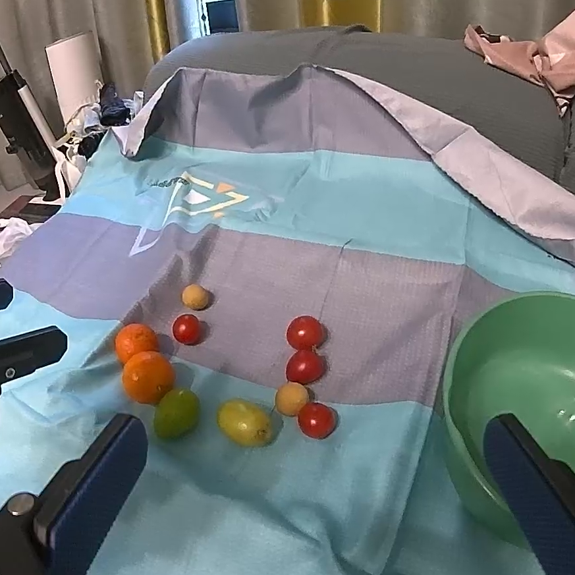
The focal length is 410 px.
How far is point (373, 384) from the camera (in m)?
0.316
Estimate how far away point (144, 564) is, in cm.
21.6
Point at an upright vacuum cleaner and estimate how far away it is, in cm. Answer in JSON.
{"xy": [9, 103], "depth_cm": 93.6}
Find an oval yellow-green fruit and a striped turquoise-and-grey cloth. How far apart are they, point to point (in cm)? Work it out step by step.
Oval yellow-green fruit: at (244, 423), depth: about 27.9 cm
Striped turquoise-and-grey cloth: at (292, 564), depth: about 20.7 cm
Difference in the image plane: about 8.0 cm
Depth difference = 27.9 - 20.7 = 7.2 cm
Straight-line distance = sqrt(difference in the image plane^2 + depth difference^2) = sqrt(8.0^2 + 7.2^2) = 10.8 cm
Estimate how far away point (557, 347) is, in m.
0.304
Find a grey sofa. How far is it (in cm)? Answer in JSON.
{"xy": [450, 77], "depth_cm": 50.9}
